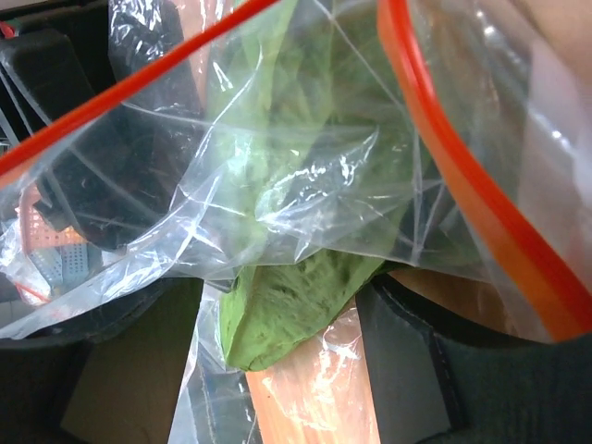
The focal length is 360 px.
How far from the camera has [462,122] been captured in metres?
0.115

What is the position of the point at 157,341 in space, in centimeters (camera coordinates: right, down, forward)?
(-3.7, 3.4, 9.9)

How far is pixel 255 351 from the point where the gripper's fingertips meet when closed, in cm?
3.9

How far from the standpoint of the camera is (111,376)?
7.4 cm

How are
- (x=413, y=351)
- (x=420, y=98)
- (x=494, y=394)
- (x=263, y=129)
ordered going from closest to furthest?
(x=494, y=394)
(x=413, y=351)
(x=420, y=98)
(x=263, y=129)

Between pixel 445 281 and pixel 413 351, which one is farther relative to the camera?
pixel 445 281

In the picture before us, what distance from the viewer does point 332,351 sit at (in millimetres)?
183

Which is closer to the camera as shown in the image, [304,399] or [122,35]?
[122,35]

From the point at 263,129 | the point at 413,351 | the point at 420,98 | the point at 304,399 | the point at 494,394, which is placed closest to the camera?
the point at 494,394

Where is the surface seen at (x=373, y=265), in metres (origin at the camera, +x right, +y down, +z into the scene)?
(0.027, 0.015, 0.122)

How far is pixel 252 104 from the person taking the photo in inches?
5.37

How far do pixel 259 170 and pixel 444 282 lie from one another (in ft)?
0.256

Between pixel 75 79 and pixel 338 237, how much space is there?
0.109 meters

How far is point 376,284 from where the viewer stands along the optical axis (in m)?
0.114

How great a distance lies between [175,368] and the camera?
0.114m

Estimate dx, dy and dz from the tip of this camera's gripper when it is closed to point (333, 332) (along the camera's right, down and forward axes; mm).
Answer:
(27, 38, 33)

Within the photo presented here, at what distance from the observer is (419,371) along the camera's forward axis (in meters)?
0.074

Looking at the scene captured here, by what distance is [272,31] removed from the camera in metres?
0.132

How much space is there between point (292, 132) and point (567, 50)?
0.265 feet

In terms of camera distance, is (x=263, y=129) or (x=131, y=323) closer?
(x=131, y=323)

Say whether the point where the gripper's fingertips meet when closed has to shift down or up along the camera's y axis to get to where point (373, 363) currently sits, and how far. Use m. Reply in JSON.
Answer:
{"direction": "down", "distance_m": 0.027}

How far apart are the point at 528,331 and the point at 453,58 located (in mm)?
86

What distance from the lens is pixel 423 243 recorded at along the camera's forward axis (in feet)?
0.387

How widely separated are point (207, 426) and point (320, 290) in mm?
267

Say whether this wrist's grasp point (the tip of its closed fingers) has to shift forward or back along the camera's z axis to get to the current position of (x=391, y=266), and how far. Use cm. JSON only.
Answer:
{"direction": "back", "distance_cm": 2.1}

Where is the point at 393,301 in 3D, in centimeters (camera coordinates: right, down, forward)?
(2.7, 2.2, 9.8)

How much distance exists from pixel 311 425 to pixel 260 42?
0.638ft
